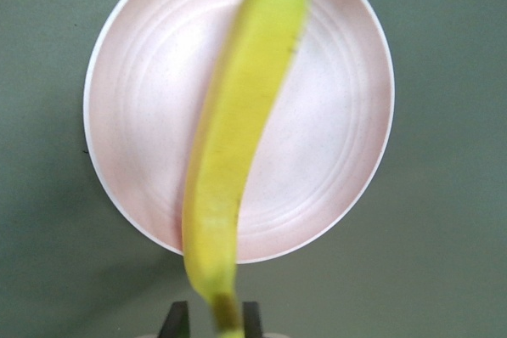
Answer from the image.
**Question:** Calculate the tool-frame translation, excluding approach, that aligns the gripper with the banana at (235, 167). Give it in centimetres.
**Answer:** right: 1.0, then up: 7.6

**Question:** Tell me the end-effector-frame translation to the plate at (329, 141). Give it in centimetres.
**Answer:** right: 7.8, then up: 9.4, then forward: 8.5

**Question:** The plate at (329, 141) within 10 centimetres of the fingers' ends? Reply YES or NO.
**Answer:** NO

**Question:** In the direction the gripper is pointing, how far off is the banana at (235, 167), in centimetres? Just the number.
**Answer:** 2.4

